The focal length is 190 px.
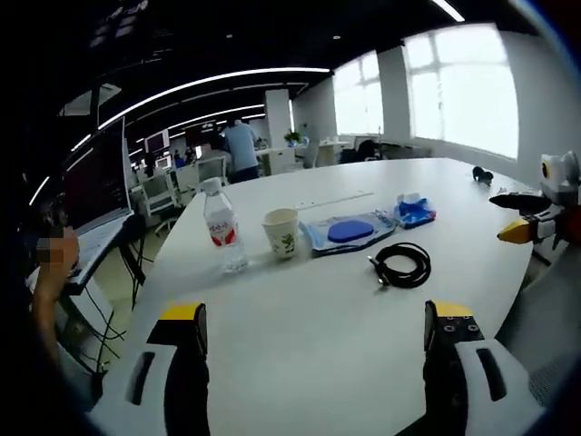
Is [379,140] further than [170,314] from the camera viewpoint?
Yes

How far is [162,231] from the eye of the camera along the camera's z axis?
7.554ft

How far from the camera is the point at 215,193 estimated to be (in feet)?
0.954

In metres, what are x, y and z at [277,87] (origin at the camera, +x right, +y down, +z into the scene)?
(-0.998, -4.309, 4.928)

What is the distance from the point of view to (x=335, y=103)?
4082 mm

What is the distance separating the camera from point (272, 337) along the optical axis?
8.50 inches

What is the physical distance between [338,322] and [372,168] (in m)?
1.026

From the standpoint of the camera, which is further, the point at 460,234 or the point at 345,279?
the point at 460,234

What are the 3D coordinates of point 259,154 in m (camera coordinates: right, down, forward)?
(-0.869, -1.206, 3.142)

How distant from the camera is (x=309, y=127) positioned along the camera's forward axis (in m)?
5.638

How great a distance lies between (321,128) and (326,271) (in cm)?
546.3

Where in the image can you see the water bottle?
(222, 229)

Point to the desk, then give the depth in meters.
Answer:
(300, 363), 0.180 meters

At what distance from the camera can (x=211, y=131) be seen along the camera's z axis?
2.735 metres

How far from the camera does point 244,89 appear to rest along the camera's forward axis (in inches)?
170.61

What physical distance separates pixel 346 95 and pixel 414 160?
11.027 ft

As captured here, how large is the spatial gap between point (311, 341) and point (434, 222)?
434 mm

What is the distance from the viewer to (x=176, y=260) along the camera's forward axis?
390mm
